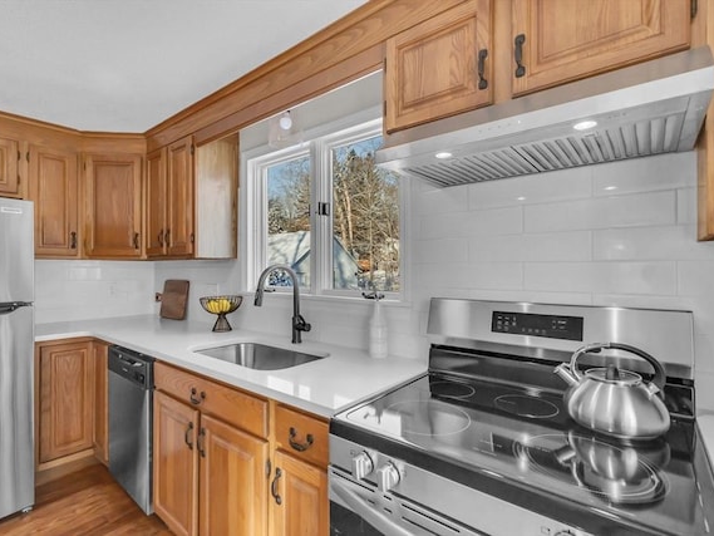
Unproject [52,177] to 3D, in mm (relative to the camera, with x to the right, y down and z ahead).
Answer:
(-2063, -612, 2668)

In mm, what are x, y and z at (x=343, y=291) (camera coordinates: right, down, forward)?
(-75, 127, 2111)

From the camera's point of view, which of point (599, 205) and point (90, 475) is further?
point (90, 475)

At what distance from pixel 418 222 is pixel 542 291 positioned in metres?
0.57

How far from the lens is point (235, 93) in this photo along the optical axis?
82.2 inches

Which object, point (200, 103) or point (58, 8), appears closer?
point (58, 8)

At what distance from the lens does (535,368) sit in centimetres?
129

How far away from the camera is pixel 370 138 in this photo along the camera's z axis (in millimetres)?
2029

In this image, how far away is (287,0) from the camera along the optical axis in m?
1.41

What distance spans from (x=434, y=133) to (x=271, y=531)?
54.2 inches

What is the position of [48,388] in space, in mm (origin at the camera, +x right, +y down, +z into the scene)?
(-1868, 728, 2387)

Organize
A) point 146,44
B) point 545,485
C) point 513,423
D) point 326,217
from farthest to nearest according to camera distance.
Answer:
point 326,217, point 146,44, point 513,423, point 545,485

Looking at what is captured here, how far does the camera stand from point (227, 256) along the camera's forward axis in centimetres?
262

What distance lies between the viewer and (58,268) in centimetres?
294

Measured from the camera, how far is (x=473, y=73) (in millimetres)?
1172

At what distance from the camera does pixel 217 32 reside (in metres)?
1.59

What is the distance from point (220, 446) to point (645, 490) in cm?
137

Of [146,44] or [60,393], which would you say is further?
[60,393]

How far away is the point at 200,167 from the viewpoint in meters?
2.48

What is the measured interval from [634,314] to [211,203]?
2303 millimetres

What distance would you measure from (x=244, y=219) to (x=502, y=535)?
2.28m

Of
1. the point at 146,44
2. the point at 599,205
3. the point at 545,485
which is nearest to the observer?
the point at 545,485

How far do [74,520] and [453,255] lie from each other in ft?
7.76
